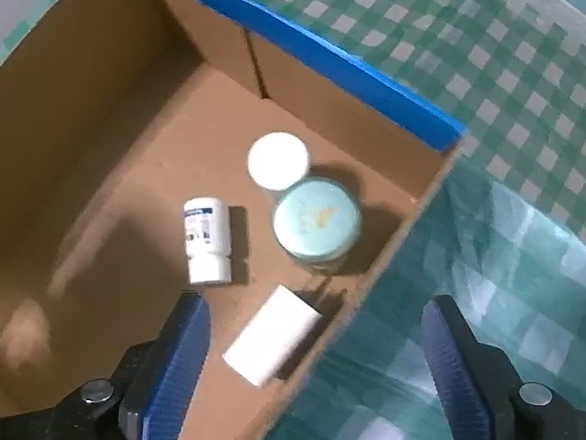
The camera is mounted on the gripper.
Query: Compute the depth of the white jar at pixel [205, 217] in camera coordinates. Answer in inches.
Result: Approx. 10 inches
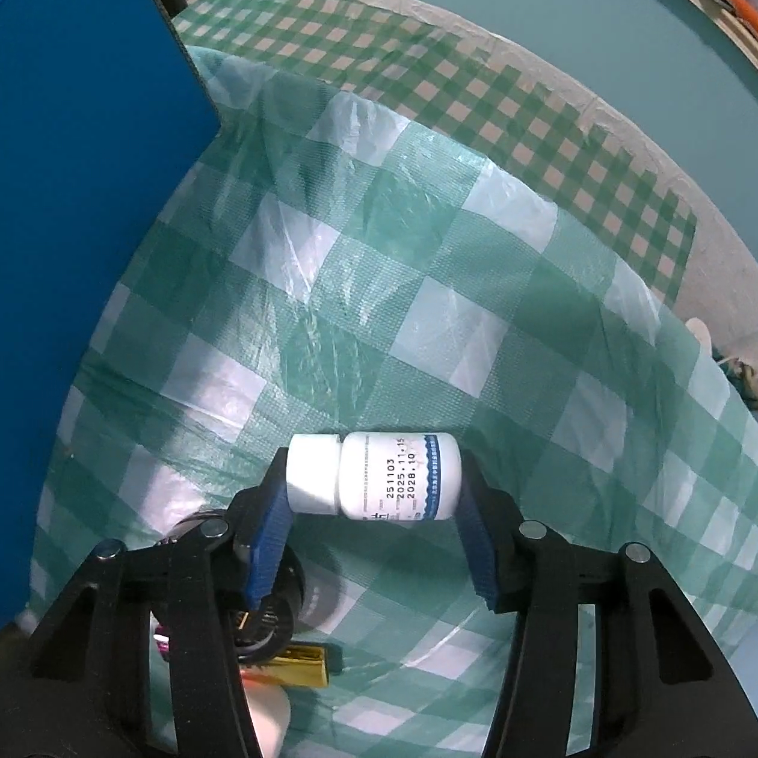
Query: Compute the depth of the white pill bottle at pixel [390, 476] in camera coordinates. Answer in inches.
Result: Approx. 4 inches
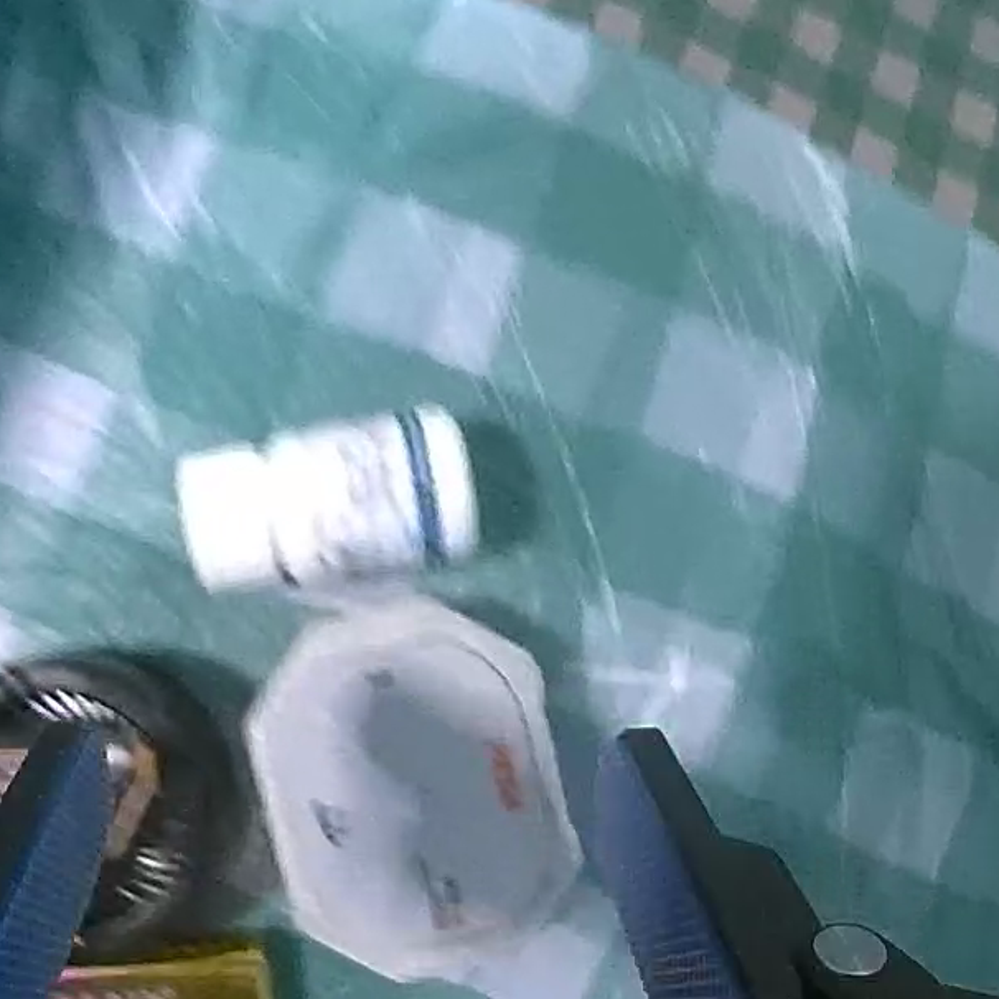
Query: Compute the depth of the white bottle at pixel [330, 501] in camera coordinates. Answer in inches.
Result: Approx. 7 inches
